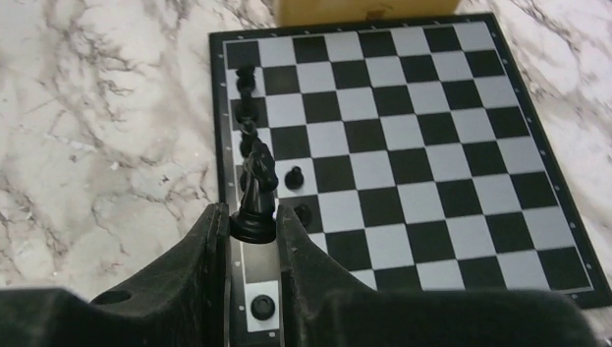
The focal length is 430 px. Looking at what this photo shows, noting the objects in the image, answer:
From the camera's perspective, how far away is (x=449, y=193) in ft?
1.158

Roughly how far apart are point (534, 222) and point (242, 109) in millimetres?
251

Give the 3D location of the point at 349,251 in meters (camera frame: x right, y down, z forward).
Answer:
(0.032, 0.058, 0.327)

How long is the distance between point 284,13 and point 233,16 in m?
0.061

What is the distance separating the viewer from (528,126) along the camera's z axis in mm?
385

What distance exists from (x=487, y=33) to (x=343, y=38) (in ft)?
0.464

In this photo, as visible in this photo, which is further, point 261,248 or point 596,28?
point 596,28

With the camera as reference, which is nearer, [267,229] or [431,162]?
[267,229]

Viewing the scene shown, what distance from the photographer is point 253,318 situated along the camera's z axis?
11.90 inches

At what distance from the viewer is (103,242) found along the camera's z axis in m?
0.328

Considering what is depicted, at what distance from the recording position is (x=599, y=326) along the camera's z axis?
0.341m

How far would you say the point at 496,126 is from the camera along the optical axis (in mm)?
382

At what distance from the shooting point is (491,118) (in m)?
0.384

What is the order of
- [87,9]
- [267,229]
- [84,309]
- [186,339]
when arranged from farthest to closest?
[87,9] > [267,229] > [186,339] > [84,309]

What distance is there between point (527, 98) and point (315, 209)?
221mm

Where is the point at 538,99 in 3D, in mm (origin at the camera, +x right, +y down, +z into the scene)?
(219, -70, 417)

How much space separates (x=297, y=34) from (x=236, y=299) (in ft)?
0.807

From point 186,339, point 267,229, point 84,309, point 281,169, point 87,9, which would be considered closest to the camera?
point 84,309

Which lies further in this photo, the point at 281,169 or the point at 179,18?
the point at 179,18

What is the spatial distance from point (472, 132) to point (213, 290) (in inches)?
13.27

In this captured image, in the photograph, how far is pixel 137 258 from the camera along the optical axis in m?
0.326

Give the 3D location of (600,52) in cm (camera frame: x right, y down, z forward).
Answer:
(29.5, -12.2, 44.7)

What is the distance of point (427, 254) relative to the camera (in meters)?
0.332
